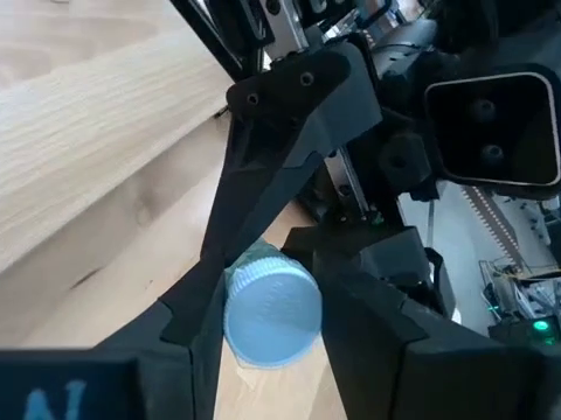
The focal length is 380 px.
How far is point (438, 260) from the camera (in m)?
0.175
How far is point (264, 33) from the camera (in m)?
0.158
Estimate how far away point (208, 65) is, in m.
0.418
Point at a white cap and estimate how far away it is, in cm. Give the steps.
Position in the image: (272, 310)
Edge pixels: (272, 257), (272, 366)
Apparent size = 366 - 257 = 109 px
Physical size ≈ 2.8 cm
Depth = focal length * physical size / apparent size = 380 * 2.8 / 109 = 9.8 cm
